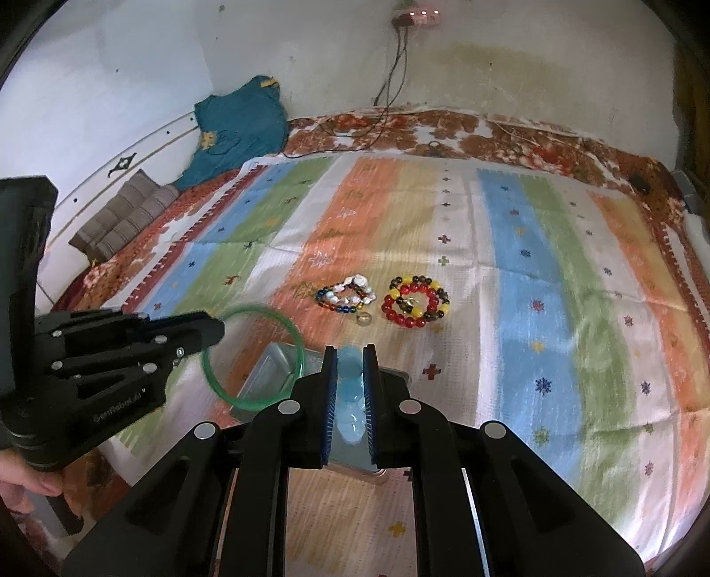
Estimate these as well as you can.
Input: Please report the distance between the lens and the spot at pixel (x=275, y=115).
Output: 902 millimetres
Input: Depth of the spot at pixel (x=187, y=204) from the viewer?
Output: 689 millimetres
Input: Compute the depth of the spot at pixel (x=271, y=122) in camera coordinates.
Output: 868 millimetres
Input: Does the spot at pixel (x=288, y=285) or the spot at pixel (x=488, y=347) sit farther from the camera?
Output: The spot at pixel (x=288, y=285)
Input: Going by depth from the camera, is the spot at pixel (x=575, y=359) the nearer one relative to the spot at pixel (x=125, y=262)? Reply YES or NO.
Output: YES
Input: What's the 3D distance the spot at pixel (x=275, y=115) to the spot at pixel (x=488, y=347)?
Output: 1091 millimetres
